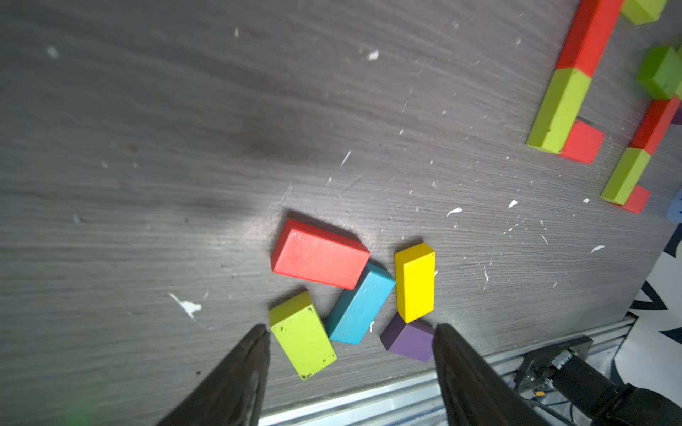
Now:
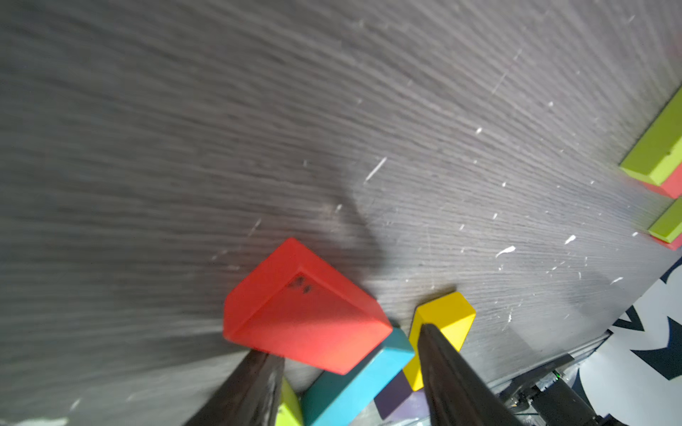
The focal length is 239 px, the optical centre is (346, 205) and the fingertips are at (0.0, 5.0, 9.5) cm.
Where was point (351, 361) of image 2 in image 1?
[348, 278]
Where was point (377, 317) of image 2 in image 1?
[361, 246]
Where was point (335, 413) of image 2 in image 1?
[347, 326]
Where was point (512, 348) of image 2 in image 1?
[506, 313]
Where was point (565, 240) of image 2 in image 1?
[508, 204]
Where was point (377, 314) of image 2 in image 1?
[361, 245]
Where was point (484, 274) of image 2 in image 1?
[442, 230]
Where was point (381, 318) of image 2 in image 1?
[362, 249]
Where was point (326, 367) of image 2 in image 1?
[332, 283]
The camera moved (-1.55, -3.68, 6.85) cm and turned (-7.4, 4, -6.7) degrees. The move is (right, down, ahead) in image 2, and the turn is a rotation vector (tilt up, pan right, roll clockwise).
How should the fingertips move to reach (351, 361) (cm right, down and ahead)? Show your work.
Match in image 1: (348, 278)
Lens distortion: small
Without the rotation = (348, 278) rotated by (7.4, -4, 6.7) degrees = (325, 244)
Shift in y = 244 - 361 = -117 px
Pixels from centre = 244 - 205 = 39 px
Depth = (focal length * move down - pixels from centre * move ahead) / shift = (239 * (-3.68) - 39 * 6.85) / (-117) = (-879.52 - 267.15) / (-117) = -1146.67 / (-117) = 9.8 cm
Right of the camera ≈ 0.2 cm
Down from the camera ≈ 6.0 cm
Offset = (right, down, depth) - fingertips = (0.2, 6.0, 9.8) - (0.0, 5.0, 9.5) = (0.2, 1.0, 0.3) cm
Between the fingers? maybe
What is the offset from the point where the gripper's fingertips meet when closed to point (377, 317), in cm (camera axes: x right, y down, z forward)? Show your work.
Match in image 1: (361, 246)
Lens distortion: small
Without the rotation = (361, 246) rotated by (7.4, -4, 6.7) degrees = (341, 215)
Shift in y = 215 - 317 = -102 px
Pixels from centre = 215 - 205 = 10 px
Depth = (focal length * move down - pixels from centre * move ahead) / shift = (239 * (-3.68) - 10 * 6.85) / (-102) = (-879.52 - 68.5) / (-102) = -948.02 / (-102) = 9.3 cm
Right of the camera ≈ 1.2 cm
Down from the camera ≈ 4.1 cm
Offset = (right, down, depth) - fingertips = (1.2, 4.1, 9.3) - (0.0, 5.0, 9.5) = (1.2, -0.9, -0.2) cm
Between the fingers? yes
